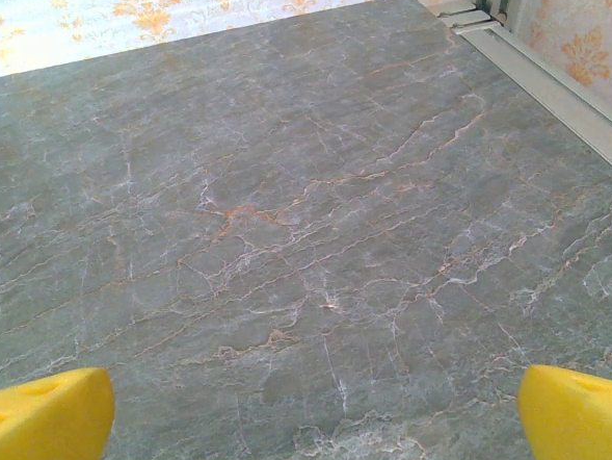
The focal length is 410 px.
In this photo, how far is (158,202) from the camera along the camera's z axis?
0.245 metres

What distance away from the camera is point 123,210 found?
24.4cm

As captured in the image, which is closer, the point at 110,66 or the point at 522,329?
the point at 522,329

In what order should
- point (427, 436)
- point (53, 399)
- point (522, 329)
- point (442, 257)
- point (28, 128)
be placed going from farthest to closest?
point (28, 128)
point (442, 257)
point (522, 329)
point (427, 436)
point (53, 399)

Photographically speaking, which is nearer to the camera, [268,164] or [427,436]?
[427,436]

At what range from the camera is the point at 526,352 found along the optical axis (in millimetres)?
158

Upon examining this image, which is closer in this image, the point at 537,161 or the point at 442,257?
the point at 442,257

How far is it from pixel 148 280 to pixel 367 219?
0.117 m

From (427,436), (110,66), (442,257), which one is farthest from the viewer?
(110,66)

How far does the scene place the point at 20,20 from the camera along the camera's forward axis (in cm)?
36.7

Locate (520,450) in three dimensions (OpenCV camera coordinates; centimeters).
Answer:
(7.4, 7.6, 13.6)

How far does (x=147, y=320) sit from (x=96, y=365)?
28 mm

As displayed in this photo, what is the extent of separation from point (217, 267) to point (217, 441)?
82mm

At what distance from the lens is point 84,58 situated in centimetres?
39.9

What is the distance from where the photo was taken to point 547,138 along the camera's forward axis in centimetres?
24.1

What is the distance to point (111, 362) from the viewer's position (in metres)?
0.178

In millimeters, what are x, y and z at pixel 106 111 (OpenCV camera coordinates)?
(-159, -94, 326)

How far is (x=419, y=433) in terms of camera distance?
0.144 m

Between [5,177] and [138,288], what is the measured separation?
16.1 cm

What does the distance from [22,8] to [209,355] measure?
375 millimetres

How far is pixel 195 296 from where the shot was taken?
0.643ft

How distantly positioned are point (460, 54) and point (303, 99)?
0.435ft

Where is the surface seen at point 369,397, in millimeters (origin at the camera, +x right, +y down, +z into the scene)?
(24, 64, 155)
